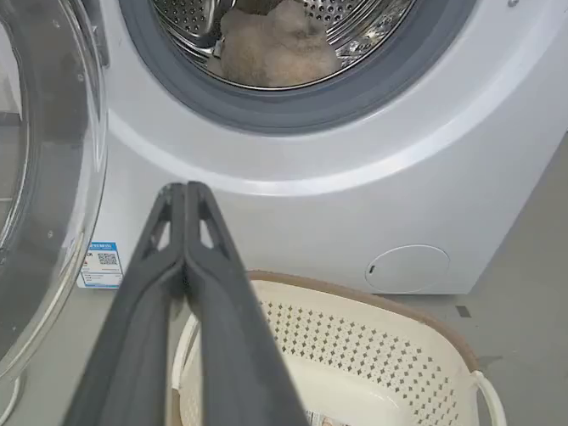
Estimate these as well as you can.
**Question:** In this picture, how far from the camera is the spot at pixel [328, 337]? Use cm. Return JSON.
**Answer:** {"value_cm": 59.3}

**Question:** In this picture, how far from the camera is the spot at pixel [317, 1]? Use cm. Return JSON.
**Answer:** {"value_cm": 73.1}

**Question:** In this picture, how far from the camera is the spot at pixel [122, 220]? Use cm. Return JSON.
**Answer:** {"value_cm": 53.7}

**Question:** In this picture, how far from the camera is the spot at pixel [265, 225]? Use cm. Return JSON.
**Answer:** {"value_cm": 56.8}

**Question:** In this picture, how far from the camera is the spot at pixel [440, 160]? Use cm. Return JSON.
**Answer:** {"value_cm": 52.0}

